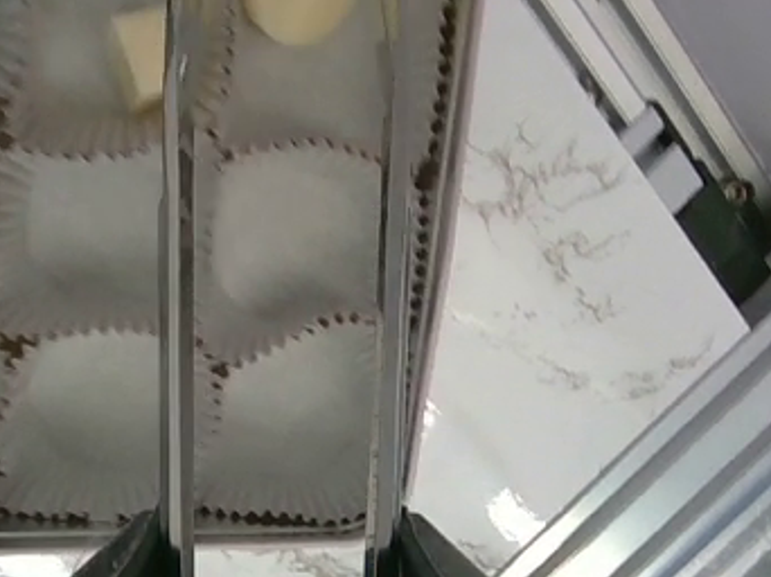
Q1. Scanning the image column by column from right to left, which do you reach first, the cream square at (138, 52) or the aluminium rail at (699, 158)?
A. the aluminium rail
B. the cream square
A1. A

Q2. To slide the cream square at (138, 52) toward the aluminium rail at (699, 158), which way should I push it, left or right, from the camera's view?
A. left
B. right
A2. B

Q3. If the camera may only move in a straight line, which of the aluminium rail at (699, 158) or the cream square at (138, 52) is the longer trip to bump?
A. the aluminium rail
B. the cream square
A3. A

